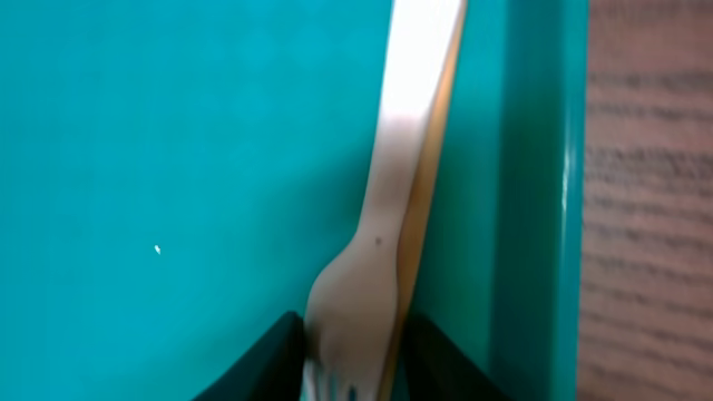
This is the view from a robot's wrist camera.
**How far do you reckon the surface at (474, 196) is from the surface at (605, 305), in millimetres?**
42

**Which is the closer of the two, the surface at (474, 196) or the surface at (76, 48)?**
surface at (474, 196)

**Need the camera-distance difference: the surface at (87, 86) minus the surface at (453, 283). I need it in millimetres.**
33

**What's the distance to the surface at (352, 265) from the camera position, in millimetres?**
95

